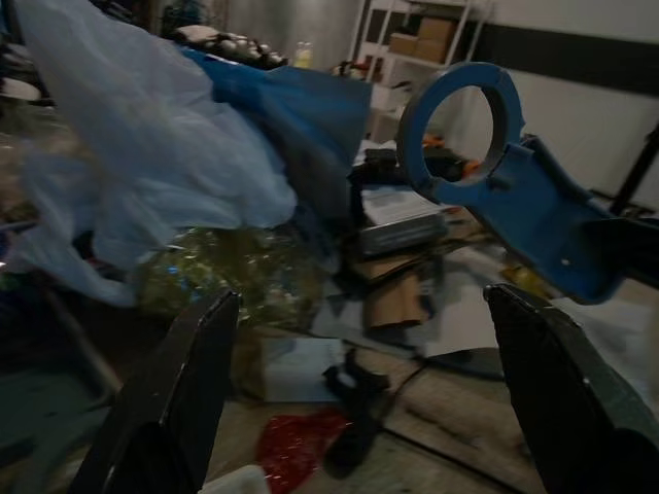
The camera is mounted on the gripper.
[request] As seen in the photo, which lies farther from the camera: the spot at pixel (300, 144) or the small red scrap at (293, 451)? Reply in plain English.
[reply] Measured from the camera, the farther of the spot at pixel (300, 144) and the small red scrap at (293, 451) is the spot at pixel (300, 144).
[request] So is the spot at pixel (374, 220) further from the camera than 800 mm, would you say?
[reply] no
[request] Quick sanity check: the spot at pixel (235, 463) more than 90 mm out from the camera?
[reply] yes
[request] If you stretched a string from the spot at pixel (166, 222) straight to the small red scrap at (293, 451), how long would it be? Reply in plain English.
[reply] From the spot at pixel (166, 222) to the small red scrap at (293, 451) it is 140 mm.
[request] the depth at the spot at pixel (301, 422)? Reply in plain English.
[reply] The camera's distance to the spot at pixel (301, 422) comes out to 234 mm.
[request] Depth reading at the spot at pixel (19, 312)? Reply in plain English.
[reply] The distance between the lens and the spot at pixel (19, 312) is 225 mm.
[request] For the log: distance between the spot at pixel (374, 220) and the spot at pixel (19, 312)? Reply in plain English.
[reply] A straight line from the spot at pixel (374, 220) to the spot at pixel (19, 312) would be 266 mm long.
